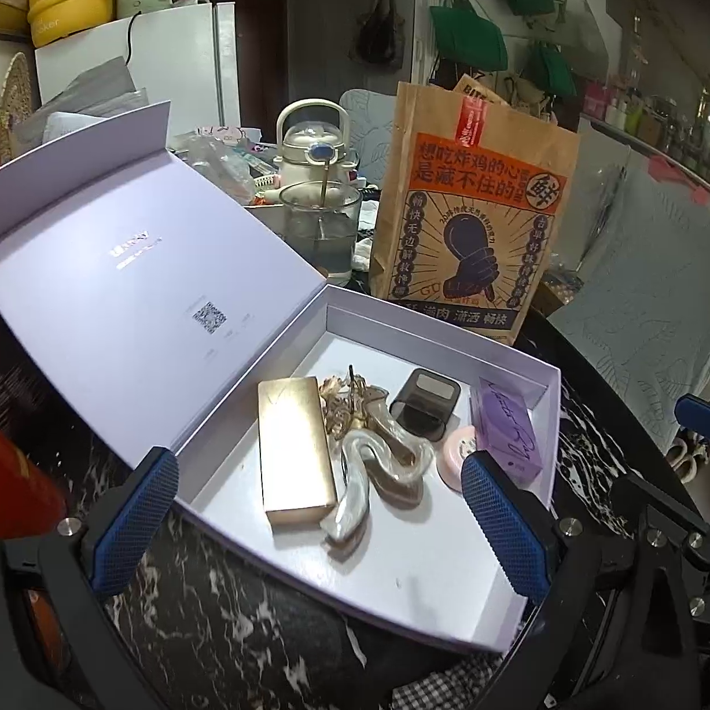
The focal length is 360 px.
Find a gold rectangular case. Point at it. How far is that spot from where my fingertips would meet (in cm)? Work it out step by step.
Where the fingertips would meet: pixel (316, 442), depth ≈ 13.1 cm
Gold rectangular case: pixel (294, 450), depth ≈ 21.6 cm
Ahead = object depth − fingertip depth = 21.6 − 13.1 = 8.5 cm
Right of the fingertips ≈ -1.4 cm
Down from the fingertips ≈ 2.8 cm
Straight-line distance = √(ahead² + right² + down²) = √(8.5² + (-1.4)² + 2.8²) = 9.1 cm
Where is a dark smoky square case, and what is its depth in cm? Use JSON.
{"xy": [425, 405], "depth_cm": 24.4}
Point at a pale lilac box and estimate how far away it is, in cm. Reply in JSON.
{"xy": [433, 593], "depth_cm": 17.9}
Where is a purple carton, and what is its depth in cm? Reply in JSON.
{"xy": [508, 431], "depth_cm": 22.1}
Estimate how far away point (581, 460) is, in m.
0.240
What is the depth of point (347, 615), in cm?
17.5
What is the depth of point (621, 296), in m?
0.576
